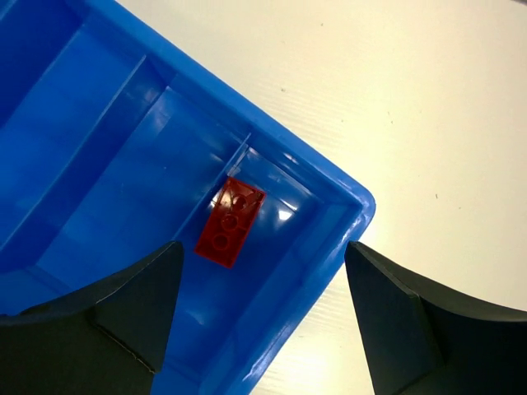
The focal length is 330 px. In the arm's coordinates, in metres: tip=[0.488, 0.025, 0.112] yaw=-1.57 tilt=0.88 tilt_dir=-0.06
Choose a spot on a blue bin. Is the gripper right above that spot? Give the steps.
Blue bin: pixel (123, 137)
Where the gripper would land: (254, 230)
Offset right in the image: about -0.101 m
Offset up in the image: about 0.074 m
Image right, in the arm's axes = (cos(yaw), sin(yaw)) = (cos(-1.57), sin(-1.57)) = (0.001, -1.000)
Image up, in the arm's axes = (-sin(yaw), cos(yaw)) = (1.000, 0.001)
Move = offset right * image right + offset up * image up = -0.101 * (0.001, -1.000) + 0.074 * (1.000, 0.001) = (0.074, 0.101) m
Goal = tip + move = (0.488, 0.025) + (0.074, 0.101) = (0.562, 0.126) m
Length of the move = sqrt(0.074^2 + 0.101^2) = 0.125 m
Lined up (within 0.02 m)? 0.125 >= 0.02, so no
